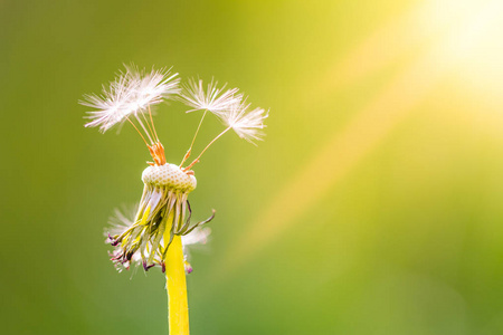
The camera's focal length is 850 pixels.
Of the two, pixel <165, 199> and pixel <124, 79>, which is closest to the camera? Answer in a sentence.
Pixel <165, 199> is closest.

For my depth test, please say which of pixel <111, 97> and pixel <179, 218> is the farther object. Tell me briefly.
Pixel <111, 97>, I'd say.

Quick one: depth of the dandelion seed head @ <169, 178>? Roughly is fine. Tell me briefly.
Maybe 6 in.

